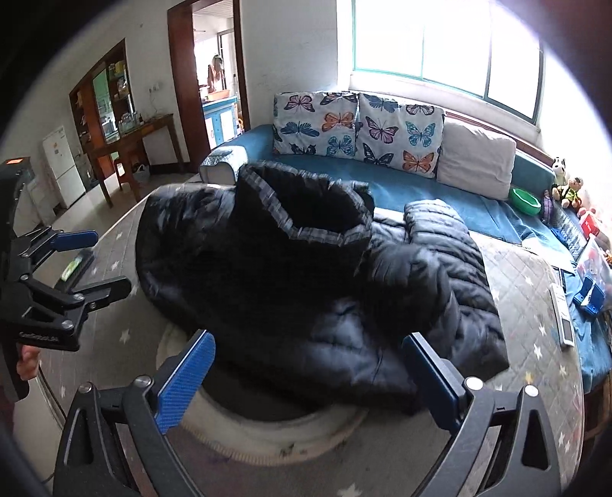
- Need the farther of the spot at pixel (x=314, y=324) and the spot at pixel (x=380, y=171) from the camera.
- The spot at pixel (x=380, y=171)
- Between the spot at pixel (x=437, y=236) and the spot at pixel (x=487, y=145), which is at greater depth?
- The spot at pixel (x=487, y=145)
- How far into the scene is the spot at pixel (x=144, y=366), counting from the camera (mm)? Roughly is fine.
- 252 mm
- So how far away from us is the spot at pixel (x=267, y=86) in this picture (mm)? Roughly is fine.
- 1526 mm
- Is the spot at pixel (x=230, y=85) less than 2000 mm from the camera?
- No
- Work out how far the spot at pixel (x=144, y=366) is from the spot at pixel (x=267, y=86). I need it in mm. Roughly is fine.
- 2053 mm
